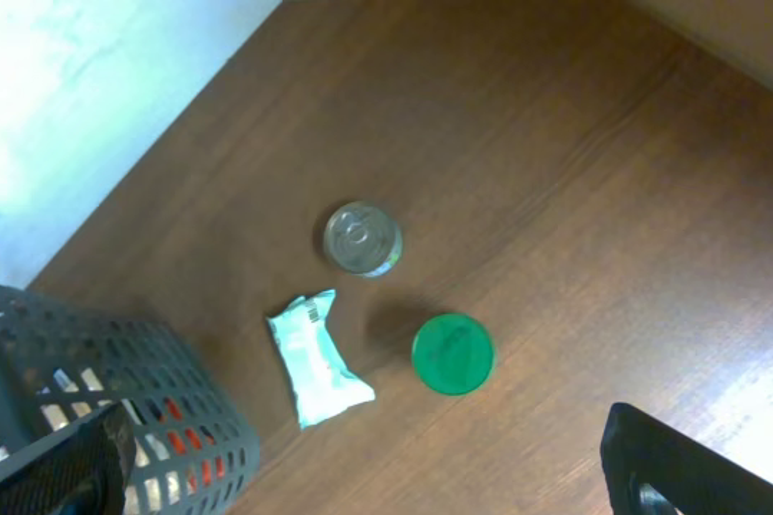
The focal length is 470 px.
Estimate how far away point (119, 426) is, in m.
0.090
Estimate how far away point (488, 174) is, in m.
0.476
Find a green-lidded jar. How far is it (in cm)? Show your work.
Pixel: (452, 345)
Opposite edges: (412, 354), (494, 354)
Apparent size = 494 - 412 = 82 px
Physical size ≈ 6.5 cm
Distance = focal length * physical size / apparent size = 470 * 6.5 / 82 = 37.3 cm
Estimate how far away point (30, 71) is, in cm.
45.6
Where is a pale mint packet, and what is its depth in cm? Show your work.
Pixel: (332, 389)
Opposite edges: (294, 300), (338, 413)
Apparent size = sqrt((338 - 294)^2 + (413 - 300)^2) = 121 px
Physical size ≈ 12.0 cm
Distance = focal length * physical size / apparent size = 470 * 12.0 / 121 = 46.6 cm
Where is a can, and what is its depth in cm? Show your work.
Pixel: (363, 237)
Opposite edges: (334, 213), (390, 268)
Apparent size = sqrt((390 - 334)^2 + (268 - 213)^2) = 78 px
Physical size ≈ 8.1 cm
Distance = focal length * physical size / apparent size = 470 * 8.1 / 78 = 48.8 cm
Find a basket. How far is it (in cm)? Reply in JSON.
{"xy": [25, 359], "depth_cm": 30.3}
